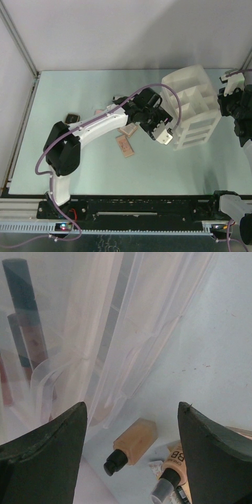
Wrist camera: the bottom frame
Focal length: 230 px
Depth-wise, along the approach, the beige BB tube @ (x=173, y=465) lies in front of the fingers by 1.5 cm.
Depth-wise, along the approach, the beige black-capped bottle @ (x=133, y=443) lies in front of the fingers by 4.8 cm.
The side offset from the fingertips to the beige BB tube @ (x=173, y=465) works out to 5.1 cm right.
